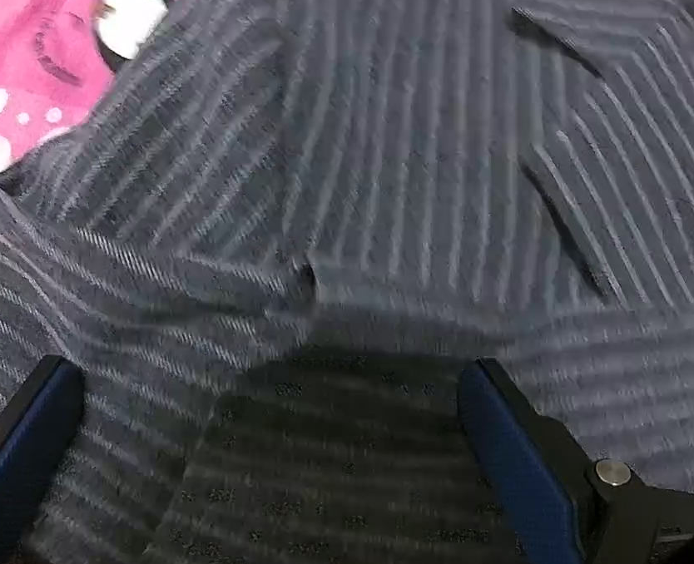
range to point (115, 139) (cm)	10.2
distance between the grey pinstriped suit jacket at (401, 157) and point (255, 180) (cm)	3.6
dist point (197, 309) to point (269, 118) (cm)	4.4
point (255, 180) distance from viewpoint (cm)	10.4
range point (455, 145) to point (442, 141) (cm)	0.4
